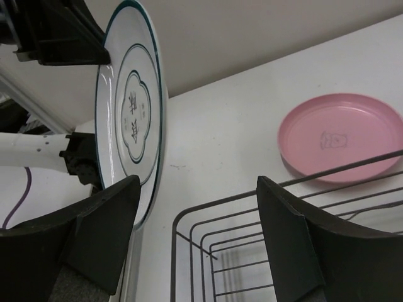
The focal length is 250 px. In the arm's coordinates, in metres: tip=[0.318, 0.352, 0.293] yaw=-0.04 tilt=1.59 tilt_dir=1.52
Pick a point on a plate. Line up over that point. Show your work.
Plate: at (129, 113)
Spot straight below the gripper: (269, 285)
Gap right in the picture ≈ -0.063 m
Gap up in the picture ≈ 0.081 m
Picture right, in the arm's axes = (cos(yaw), sin(yaw)) = (cos(-0.04), sin(-0.04)) = (0.999, -0.040)
Picture up, in the arm's axes = (-sin(yaw), cos(yaw)) = (0.040, 0.999)
Move = gap right * picture right + gap up * picture up = -0.063 * (0.999, -0.040) + 0.081 * (0.040, 0.999) = (-0.060, 0.083) m
Goal = tip + move = (0.318, 0.352) + (-0.060, 0.083) = (0.258, 0.435) m
Length of the move = sqrt((-0.060)^2 + 0.083^2) = 0.102 m
Lined up to begin with (within 0.02 m)? 0.102 >= 0.02, so no
